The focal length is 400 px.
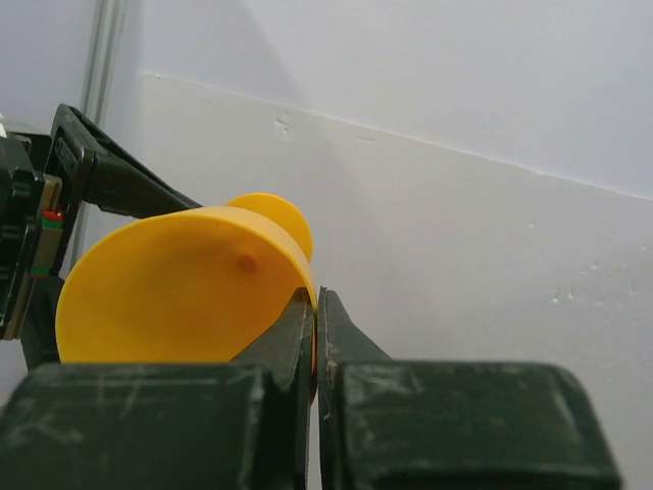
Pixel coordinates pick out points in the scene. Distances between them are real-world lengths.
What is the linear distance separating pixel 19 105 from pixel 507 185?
711 millimetres

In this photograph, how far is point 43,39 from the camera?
0.625 meters

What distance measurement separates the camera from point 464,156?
1.479 feet

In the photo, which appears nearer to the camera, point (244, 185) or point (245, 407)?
point (245, 407)

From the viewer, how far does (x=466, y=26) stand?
0.444m

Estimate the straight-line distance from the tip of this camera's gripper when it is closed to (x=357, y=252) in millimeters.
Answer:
365

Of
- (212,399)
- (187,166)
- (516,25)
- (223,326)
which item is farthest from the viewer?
(187,166)

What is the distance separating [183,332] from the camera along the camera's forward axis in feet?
0.540

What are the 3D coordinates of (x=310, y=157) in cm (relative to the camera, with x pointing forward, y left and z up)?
(53.3, 1.4, 12.2)

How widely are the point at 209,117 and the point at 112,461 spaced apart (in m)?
0.627

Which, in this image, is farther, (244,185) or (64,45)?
(64,45)

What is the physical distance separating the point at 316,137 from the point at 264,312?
1.285ft

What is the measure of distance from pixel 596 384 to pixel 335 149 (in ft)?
1.285

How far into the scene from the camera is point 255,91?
563mm

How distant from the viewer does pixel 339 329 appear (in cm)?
10.1

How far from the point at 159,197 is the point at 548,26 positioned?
43.5cm

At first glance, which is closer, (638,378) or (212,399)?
(212,399)

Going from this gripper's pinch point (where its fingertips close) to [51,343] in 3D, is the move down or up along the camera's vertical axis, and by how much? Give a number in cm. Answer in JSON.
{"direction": "down", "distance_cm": 2.9}

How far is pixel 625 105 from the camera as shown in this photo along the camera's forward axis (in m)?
0.385

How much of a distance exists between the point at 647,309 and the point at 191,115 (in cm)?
62.3

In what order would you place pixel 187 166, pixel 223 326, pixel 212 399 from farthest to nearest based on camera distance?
pixel 187 166
pixel 223 326
pixel 212 399

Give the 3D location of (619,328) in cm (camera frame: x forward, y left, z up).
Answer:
(39.5, -29.8, -7.8)

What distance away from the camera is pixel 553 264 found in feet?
1.371

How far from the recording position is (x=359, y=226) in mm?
508

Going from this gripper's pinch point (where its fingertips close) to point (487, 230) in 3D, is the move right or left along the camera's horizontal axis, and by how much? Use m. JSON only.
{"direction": "right", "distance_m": 0.187}

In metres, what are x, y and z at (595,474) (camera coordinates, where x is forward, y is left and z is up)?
(0.029, -0.020, -0.016)

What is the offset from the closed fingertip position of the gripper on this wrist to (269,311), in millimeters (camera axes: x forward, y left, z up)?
(28, 20, -10)
